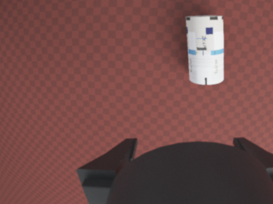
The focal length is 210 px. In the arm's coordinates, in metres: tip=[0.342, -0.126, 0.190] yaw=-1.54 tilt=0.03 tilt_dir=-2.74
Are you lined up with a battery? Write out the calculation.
Battery: at (205, 48)
Where the gripper would land: (179, 87)
Error right in the image: about 0.019 m
Error up in the image: about 0.047 m
Image right, in the arm's axes = (cos(yaw), sin(yaw)) = (cos(-1.54), sin(-1.54)) = (0.031, -1.000)
Image up, in the arm's axes = (-sin(yaw), cos(yaw)) = (1.000, 0.031)
Move = error right * image right + error up * image up = 0.019 * (0.031, -1.000) + 0.047 * (1.000, 0.031) = (0.048, -0.018) m
Goal = tip + move = (0.342, -0.126) + (0.048, -0.018) = (0.390, -0.144) m
Length of the move = sqrt(0.048^2 + (-0.018)^2) = 0.051 m
Lined up (within 0.02 m)? 0.051 >= 0.02, so no
